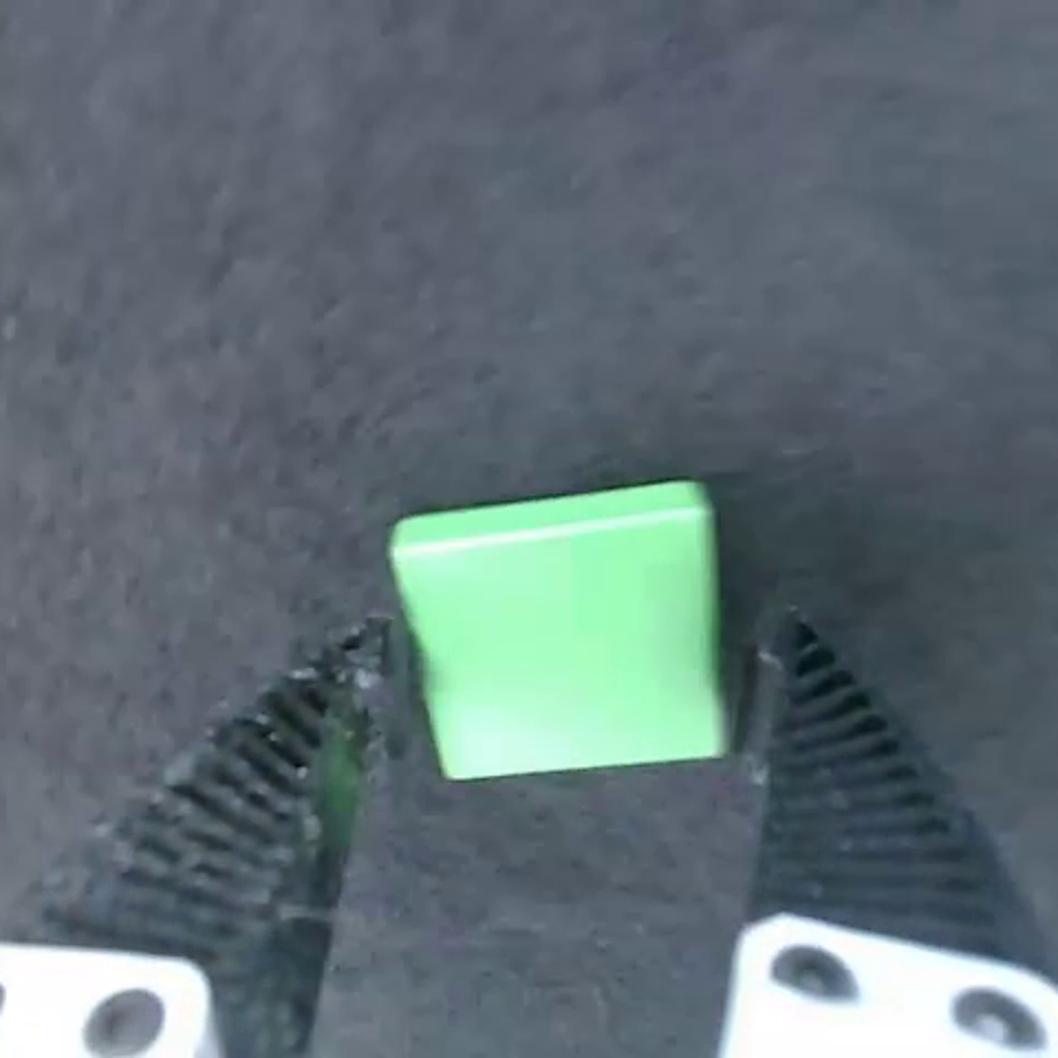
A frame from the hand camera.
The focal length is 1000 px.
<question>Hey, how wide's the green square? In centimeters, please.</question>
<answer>The physical width of the green square comes out to 3.6 centimetres.</answer>
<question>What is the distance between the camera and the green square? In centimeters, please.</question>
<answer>In this image, the depth of the green square is roughly 11.8 centimetres.</answer>
